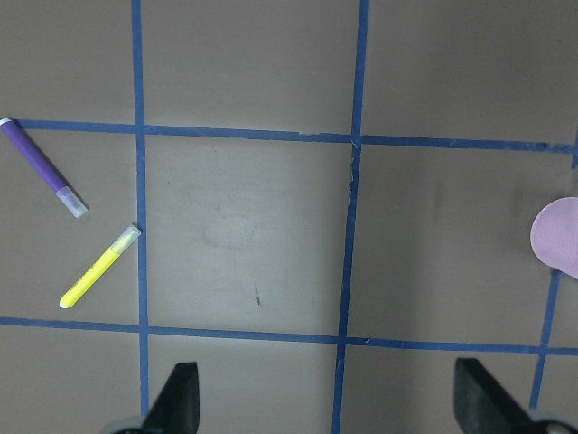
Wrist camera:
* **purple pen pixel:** <41, 167>
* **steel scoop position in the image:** not in frame
